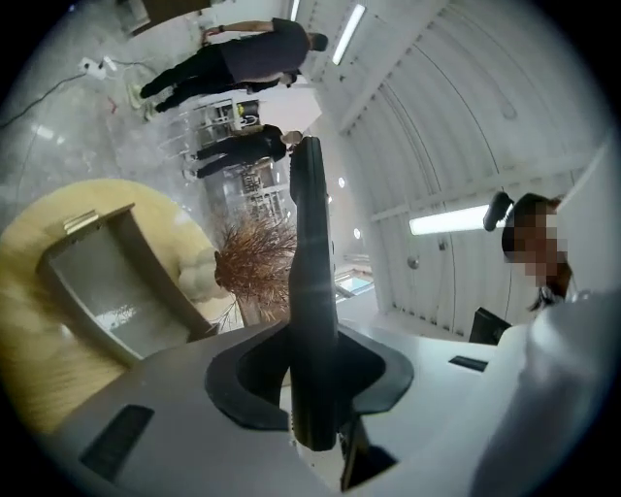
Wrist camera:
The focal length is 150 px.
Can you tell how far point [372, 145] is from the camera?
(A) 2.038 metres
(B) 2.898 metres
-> A
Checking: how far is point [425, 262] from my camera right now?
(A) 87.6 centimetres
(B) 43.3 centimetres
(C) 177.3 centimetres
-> C
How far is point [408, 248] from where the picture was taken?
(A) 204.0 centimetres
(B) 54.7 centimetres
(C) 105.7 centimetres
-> A
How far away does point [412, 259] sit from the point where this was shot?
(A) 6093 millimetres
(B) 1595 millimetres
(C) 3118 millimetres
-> B
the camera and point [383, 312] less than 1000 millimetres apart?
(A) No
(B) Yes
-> A
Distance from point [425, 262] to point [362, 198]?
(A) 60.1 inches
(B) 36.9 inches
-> A
